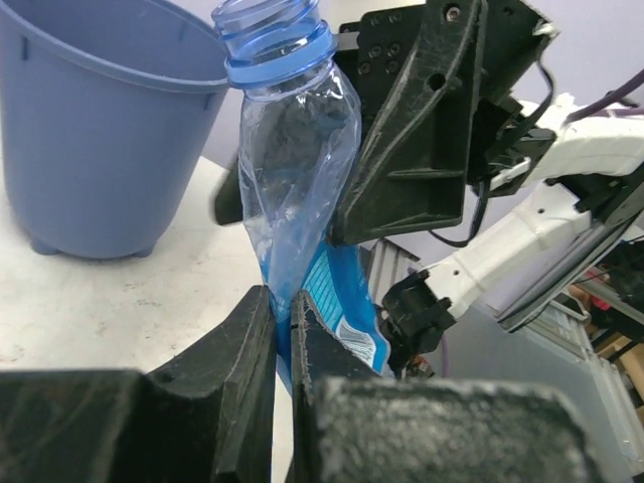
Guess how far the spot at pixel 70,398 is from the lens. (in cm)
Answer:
3.2 cm
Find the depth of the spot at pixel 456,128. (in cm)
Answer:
19.8 cm
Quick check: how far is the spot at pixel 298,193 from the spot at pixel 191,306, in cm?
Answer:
45.0 cm
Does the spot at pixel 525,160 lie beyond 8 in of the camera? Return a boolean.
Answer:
true
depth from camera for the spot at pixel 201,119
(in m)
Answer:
0.446 m
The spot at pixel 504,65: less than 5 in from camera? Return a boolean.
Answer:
false
